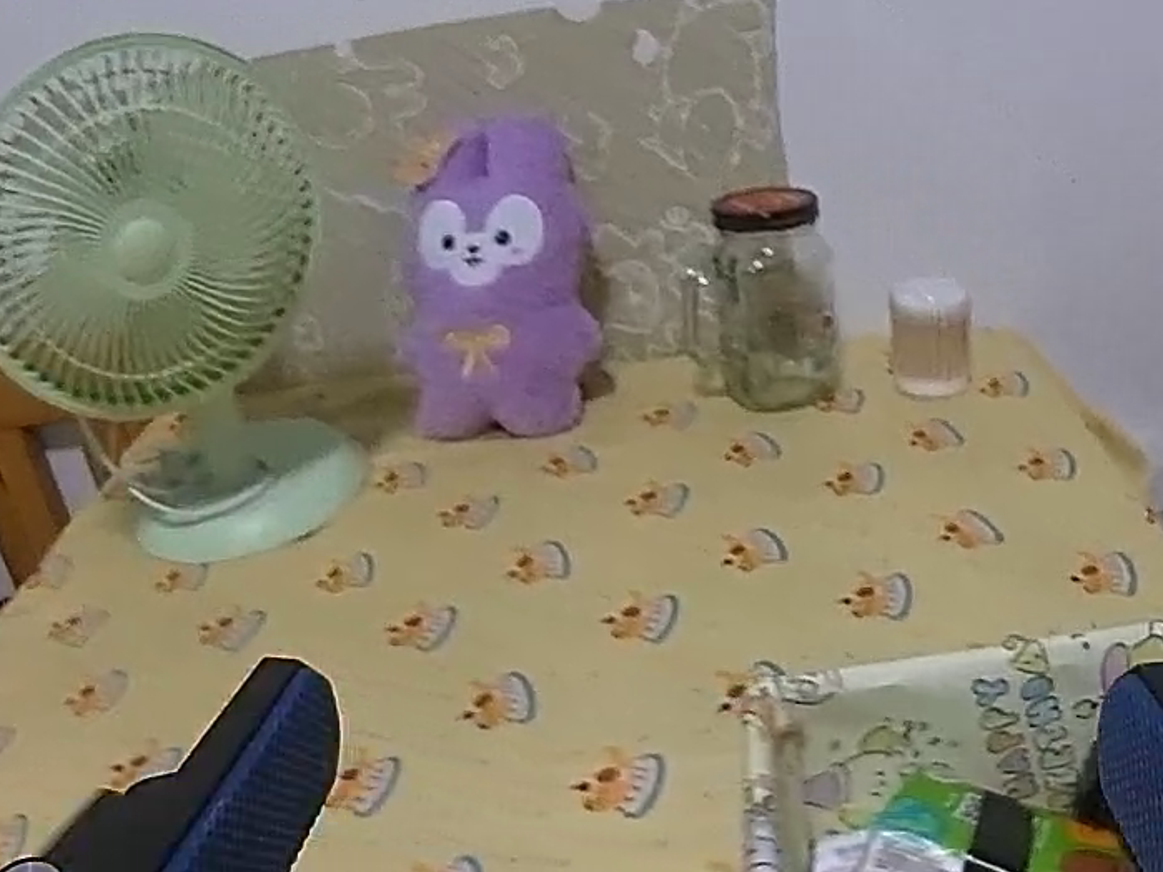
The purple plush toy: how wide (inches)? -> 4.6 inches
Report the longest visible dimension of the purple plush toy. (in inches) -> 8.6 inches
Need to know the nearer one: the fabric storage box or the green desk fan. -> the fabric storage box
